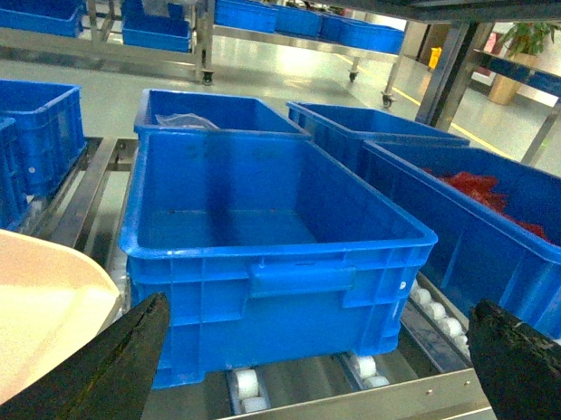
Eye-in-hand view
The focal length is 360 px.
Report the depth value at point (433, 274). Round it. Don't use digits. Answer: Sixty-two centimetres.
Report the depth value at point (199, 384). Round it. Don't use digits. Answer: Thirty-nine centimetres.
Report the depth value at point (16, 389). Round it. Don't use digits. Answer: Eighteen centimetres.
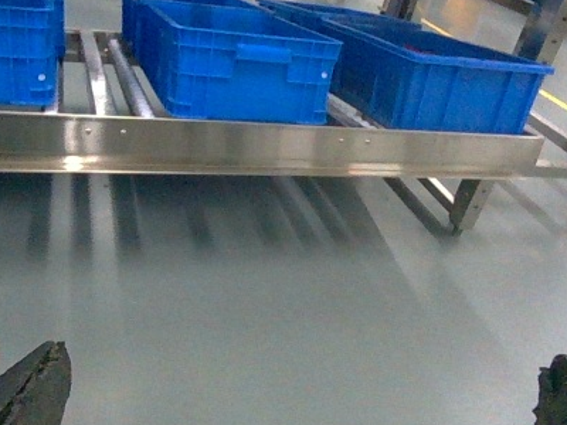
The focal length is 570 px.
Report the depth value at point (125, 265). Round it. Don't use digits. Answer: One hundred nineteen centimetres.
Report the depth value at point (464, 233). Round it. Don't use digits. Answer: One hundred fifty-six centimetres.
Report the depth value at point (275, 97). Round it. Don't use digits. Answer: One hundred eleven centimetres.
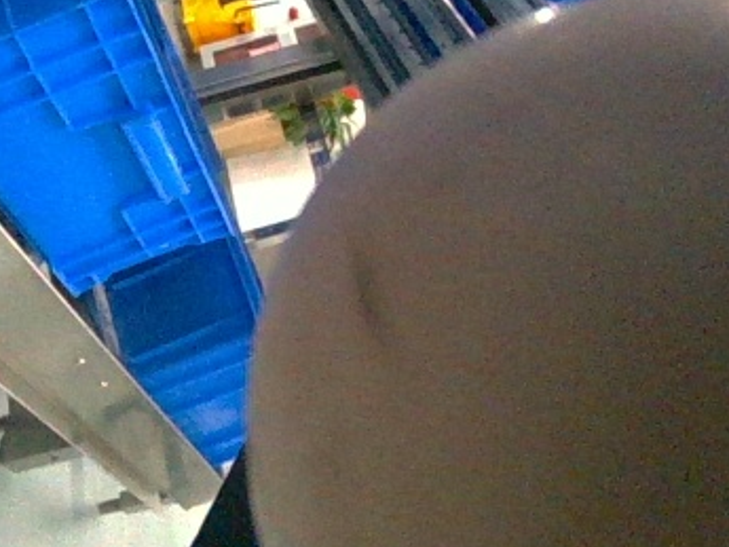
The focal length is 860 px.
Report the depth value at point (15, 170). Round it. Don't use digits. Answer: Sixty-four centimetres.
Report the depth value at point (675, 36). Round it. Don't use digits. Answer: Eight centimetres.
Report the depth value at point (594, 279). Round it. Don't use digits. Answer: Eight centimetres.
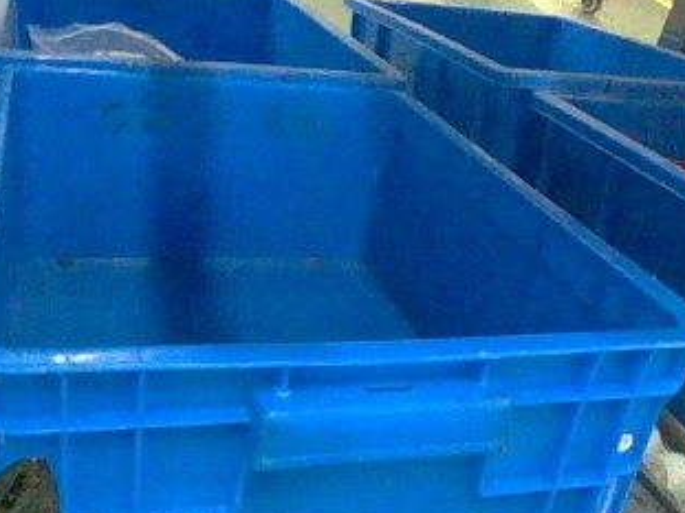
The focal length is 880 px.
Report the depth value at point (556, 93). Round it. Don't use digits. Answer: Eighty-four centimetres.
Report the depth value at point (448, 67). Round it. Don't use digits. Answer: Ninety-three centimetres.
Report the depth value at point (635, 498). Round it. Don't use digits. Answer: Fifty-four centimetres.
